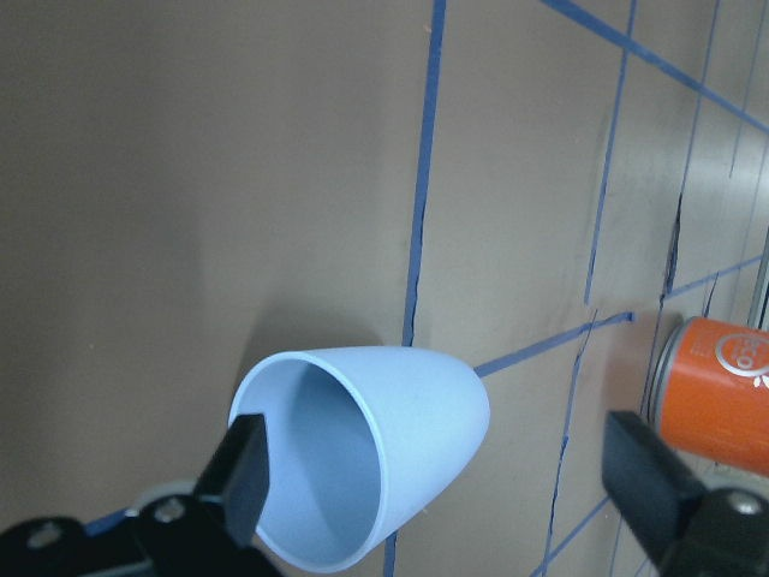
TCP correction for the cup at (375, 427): 0.018 m left, then 0.013 m down
